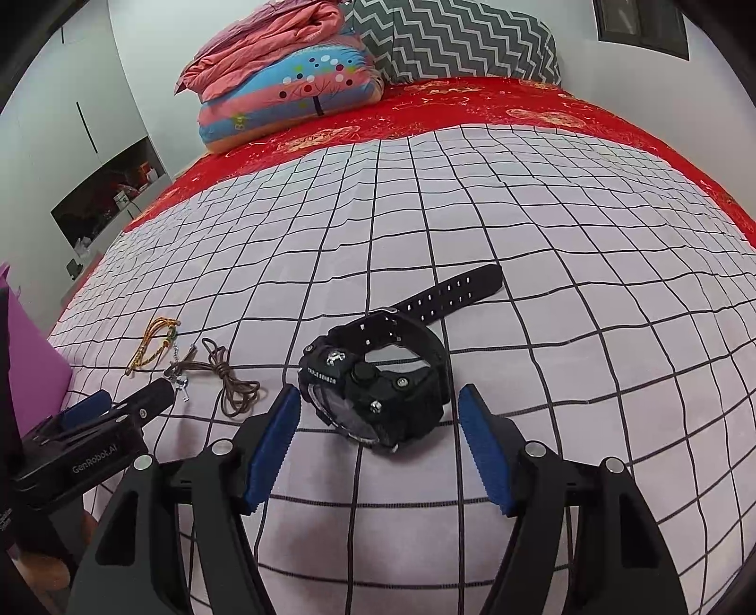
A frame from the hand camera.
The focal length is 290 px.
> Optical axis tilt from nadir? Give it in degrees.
44°
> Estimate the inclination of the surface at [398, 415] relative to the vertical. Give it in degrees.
21°
